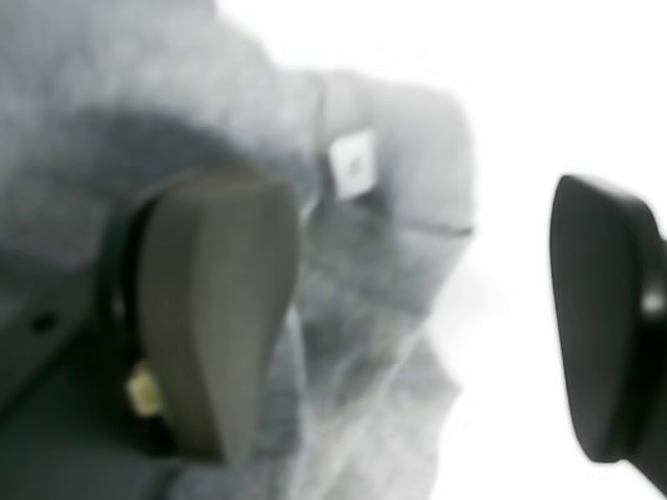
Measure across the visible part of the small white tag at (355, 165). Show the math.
Actual size: about 1.6 cm
Endpoints: (349, 133), (362, 194)
Size in the image = sqrt((362 - 349)^2 + (194 - 133)^2) = 62 px
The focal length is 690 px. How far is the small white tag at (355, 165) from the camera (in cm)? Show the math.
Depth = focal length * actual size / size in the image = 690 * 1.6 / 62 = 17.8 cm
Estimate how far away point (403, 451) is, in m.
0.213
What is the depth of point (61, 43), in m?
0.149
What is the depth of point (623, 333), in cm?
8.6
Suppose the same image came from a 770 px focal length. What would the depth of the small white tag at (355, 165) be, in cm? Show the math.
Depth = focal length * actual size / size in the image = 770 * 1.6 / 62 = 19.9 cm
